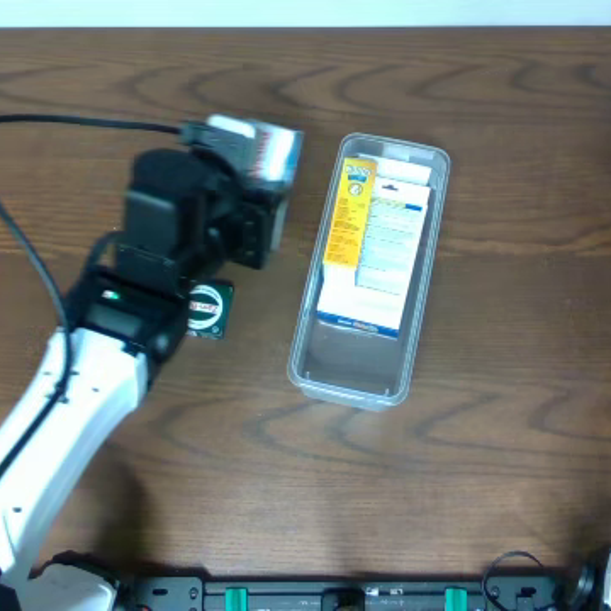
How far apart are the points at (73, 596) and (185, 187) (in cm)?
33.6
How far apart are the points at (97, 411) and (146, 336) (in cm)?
6.5
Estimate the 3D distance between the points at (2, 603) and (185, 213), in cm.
28.9
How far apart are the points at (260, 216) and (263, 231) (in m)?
0.015
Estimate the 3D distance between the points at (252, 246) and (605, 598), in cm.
43.5
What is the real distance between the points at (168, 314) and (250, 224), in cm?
14.9
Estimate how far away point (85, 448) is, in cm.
50.5
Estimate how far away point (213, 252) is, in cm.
64.6
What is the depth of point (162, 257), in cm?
57.2
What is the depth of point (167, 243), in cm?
56.3
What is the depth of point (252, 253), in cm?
69.7
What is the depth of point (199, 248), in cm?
63.4
